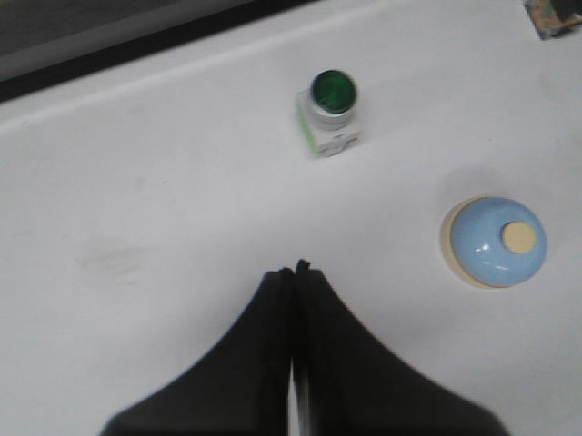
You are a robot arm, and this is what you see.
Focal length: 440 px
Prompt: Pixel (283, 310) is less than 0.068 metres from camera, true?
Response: no

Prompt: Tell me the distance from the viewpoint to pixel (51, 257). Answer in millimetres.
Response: 291 millimetres

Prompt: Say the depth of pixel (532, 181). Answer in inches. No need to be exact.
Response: 13 inches

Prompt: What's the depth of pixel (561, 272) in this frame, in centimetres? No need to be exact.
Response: 31 centimetres

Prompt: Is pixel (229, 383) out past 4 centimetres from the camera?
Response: yes

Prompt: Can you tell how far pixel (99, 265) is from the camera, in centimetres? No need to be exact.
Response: 29 centimetres

